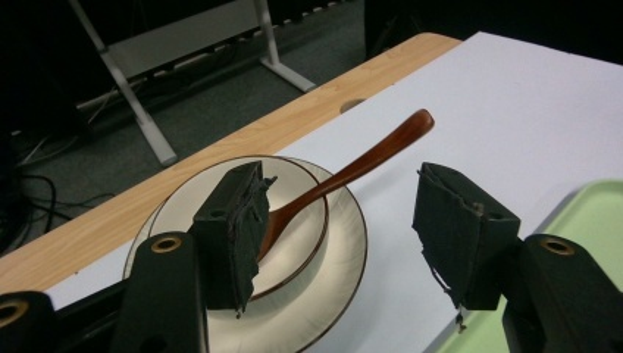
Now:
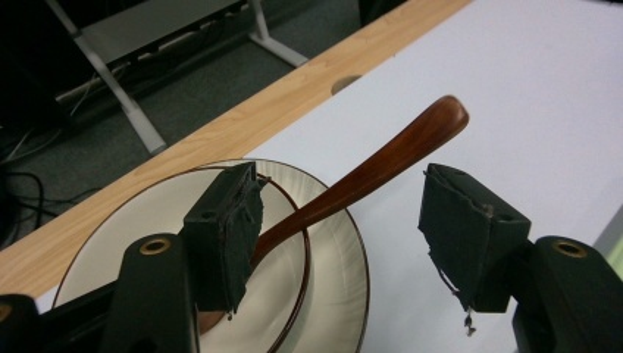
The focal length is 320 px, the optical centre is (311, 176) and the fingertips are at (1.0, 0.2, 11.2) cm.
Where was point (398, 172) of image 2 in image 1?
[390, 156]
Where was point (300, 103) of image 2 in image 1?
[313, 119]
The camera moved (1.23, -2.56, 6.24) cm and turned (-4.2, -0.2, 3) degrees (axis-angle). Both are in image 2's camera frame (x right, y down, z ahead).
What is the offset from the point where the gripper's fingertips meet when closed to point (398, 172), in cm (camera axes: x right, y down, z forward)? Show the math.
In image 1: (390, 156)
Lens distortion: small
Corrected for the turn = (390, 156) rotated by (4.2, 0.2, -3) degrees = (390, 128)
Disparity in y = 128 - 172 = -44 px
Pixels from centre = 128 - 176 = -48 px
Depth = (focal length * move down - pixels from centre * move ahead) / disparity = (320 * (-2.56) - (-48) * 6.24) / (-44) = (-819.2 - (-299.52)) / (-44) = -519.68 / (-44) = 11.8 cm
Right of the camera = (x - centre x) * depth / focal length = (398 - 311) * 11.8 / 320 = 3.2 cm
Down from the camera = (y - centre y) * depth / focal length = (172 - 176) * 11.8 / 320 = -0.1 cm
Offset = (right, down, depth) - fingertips = (3.2, -0.1, 11.8) - (1.0, 0.2, 11.2) = (2.2, -0.3, 0.6) cm
Would closing now pinch that exact spot? maybe
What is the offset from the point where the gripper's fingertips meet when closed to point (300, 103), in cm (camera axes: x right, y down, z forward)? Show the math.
In image 1: (313, 119)
Lens distortion: small
Corrected for the turn = (313, 119) rotated by (4.2, 0.2, -3) degrees = (311, 94)
Disparity in x = 311 - 300 = 11 px
Pixels from centre = 311 - 311 = 0 px
Depth = (focal length * move right - pixels from centre * move ahead) / disparity = (320 * 1.23 - 0 * 6.24) / 11 = (393.6 - 0) / 11 = 393.6 / 11 = 35.8 cm
Right of the camera = (x - centre x) * depth / focal length = (300 - 311) * 35.8 / 320 = -1.2 cm
Down from the camera = (y - centre y) * depth / focal length = (103 - 176) * 35.8 / 320 = -8.2 cm
Offset = (right, down, depth) - fingertips = (-1.2, -8.2, 35.8) - (1.0, 0.2, 11.2) = (-2.2, -8.4, 24.6) cm
Would closing now pinch that exact spot? no
